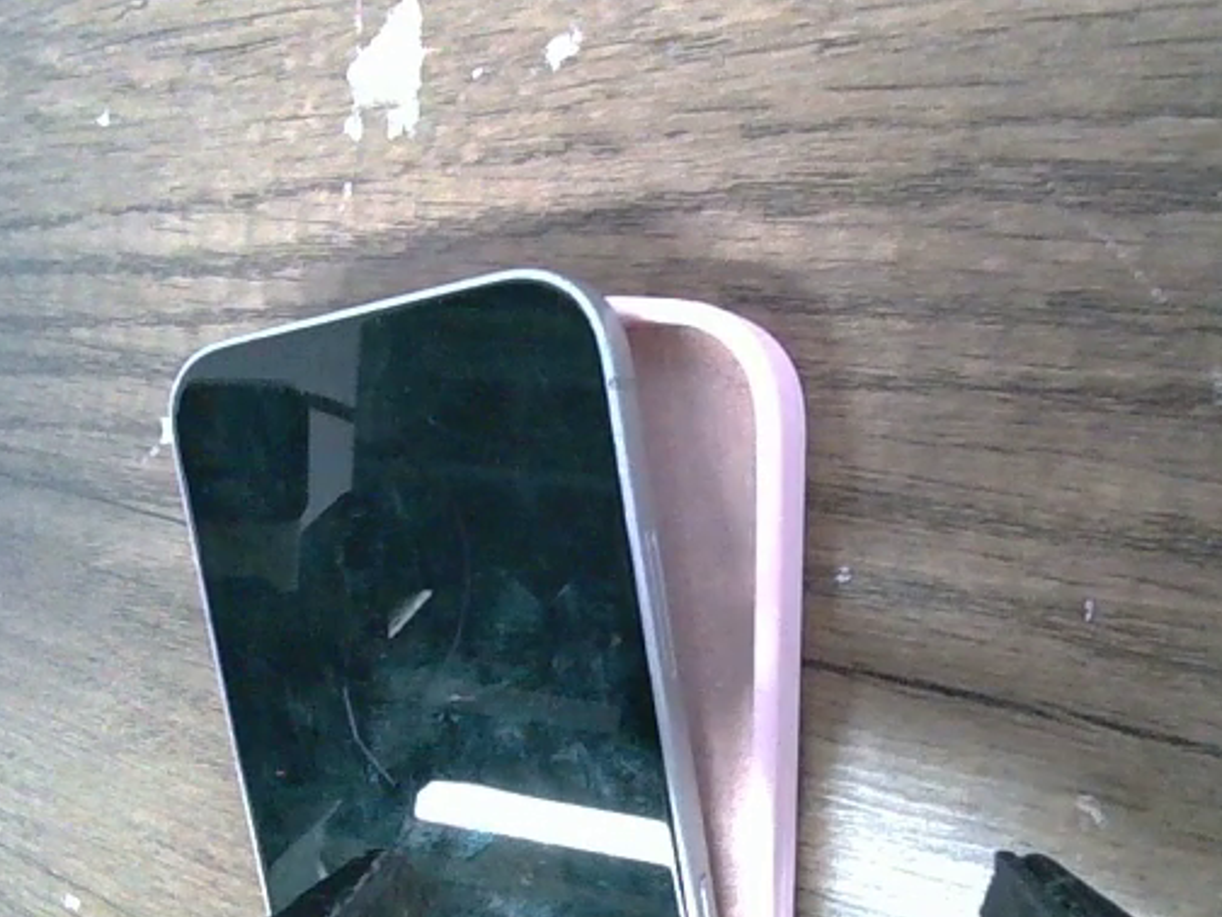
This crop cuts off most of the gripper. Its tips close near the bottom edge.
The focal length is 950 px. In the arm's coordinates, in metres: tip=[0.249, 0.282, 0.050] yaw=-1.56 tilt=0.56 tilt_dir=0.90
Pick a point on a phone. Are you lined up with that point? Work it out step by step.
Phone: at (415, 491)
Where the gripper would land: (819, 804)
Gap right in the picture ≈ -0.050 m
Gap up in the picture ≈ 0.042 m
Picture right, in the arm's axes = (cos(yaw), sin(yaw)) = (cos(-1.56), sin(-1.56)) = (0.011, -1.000)
Picture up, in the arm's axes = (-sin(yaw), cos(yaw)) = (1.000, 0.011)
Move = gap right × picture right + gap up × picture up = -0.050 × (0.011, -1.000) + 0.042 × (1.000, 0.011) = (0.041, 0.050) m
Target = tip + move = (0.249, 0.282) + (0.041, 0.050) = (0.290, 0.332) m
Length of the move = √(0.041² + 0.050²) = 0.065 m
Lined up (within 0.02 m)? 0.065 ≥ 0.02, so no
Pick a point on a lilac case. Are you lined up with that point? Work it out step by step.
Lilac case: at (718, 382)
Where the gripper would land: (819, 804)
Gap right in the picture ≈ -0.011 m
Gap up in the picture ≈ 0.055 m
Picture right, in the arm's axes = (cos(yaw), sin(yaw)) = (cos(-1.56), sin(-1.56)) = (0.011, -1.000)
Picture up, in the arm's axes = (-sin(yaw), cos(yaw)) = (1.000, 0.011)
Move = gap right × picture right + gap up × picture up = -0.011 × (0.011, -1.000) + 0.055 × (1.000, 0.011) = (0.055, 0.012) m
Target = tip + move = (0.249, 0.282) + (0.055, 0.012) = (0.304, 0.294) m
Length of the move = √(0.055² + 0.012²) = 0.056 m
Lined up (within 0.02 m)? 0.056 ≥ 0.02, so no
